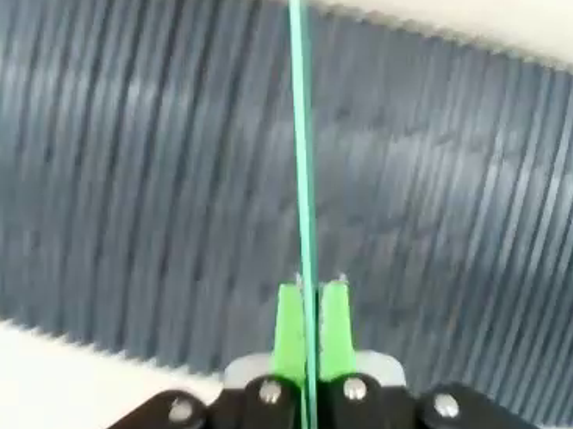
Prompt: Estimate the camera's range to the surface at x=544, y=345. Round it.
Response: It's roughly 26 centimeters from the lens.

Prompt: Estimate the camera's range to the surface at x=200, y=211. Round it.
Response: It's roughly 25 centimeters from the lens.

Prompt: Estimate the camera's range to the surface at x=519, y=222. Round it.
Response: It's roughly 25 centimeters from the lens.

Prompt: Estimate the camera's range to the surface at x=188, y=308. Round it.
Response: It's roughly 26 centimeters from the lens.

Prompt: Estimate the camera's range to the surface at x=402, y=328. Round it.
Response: It's roughly 26 centimeters from the lens.

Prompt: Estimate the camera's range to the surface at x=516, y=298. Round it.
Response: It's roughly 25 centimeters from the lens.

